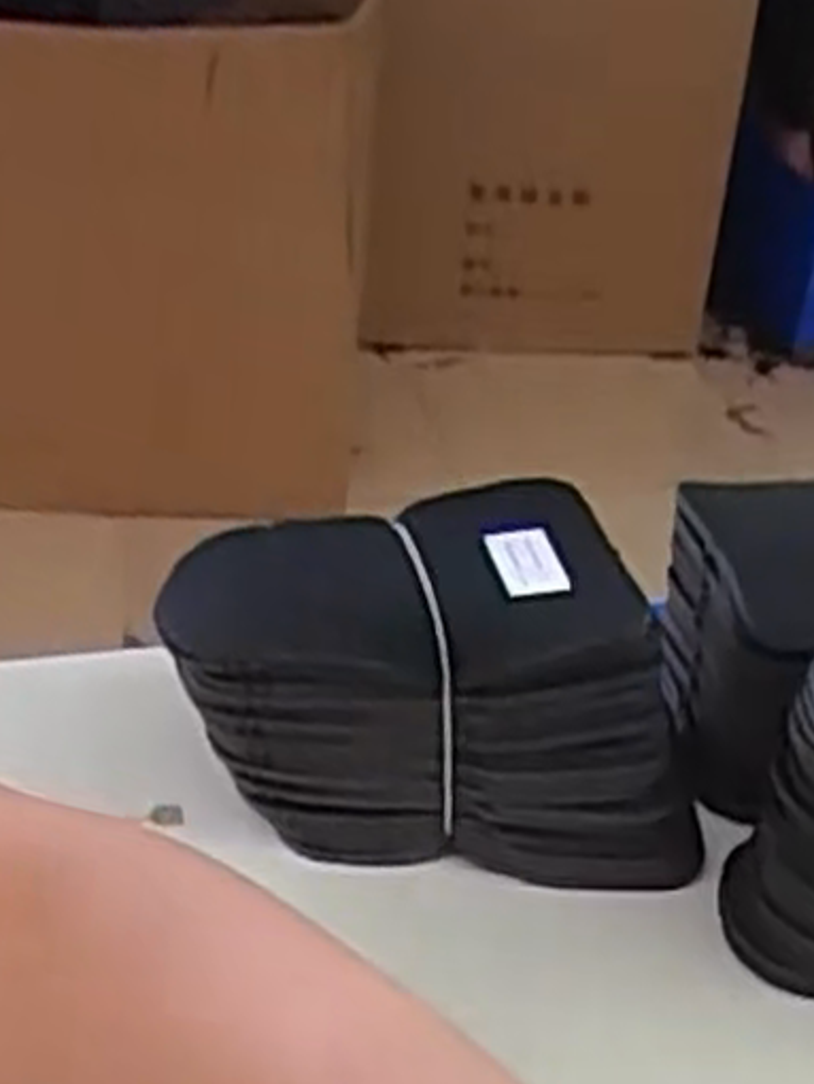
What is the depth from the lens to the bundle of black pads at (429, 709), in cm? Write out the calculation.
Opposite edges: (156, 636), (659, 636)
Actual size parallel to the image plane ≈ 16.8 cm
Size in pixels = 659 - 156 = 503 px
Focal length ≈ 1670 px
Distance from the camera = focal length × actual size / size in pixels = 1670 × 16.8 / 503 = 55.8 cm
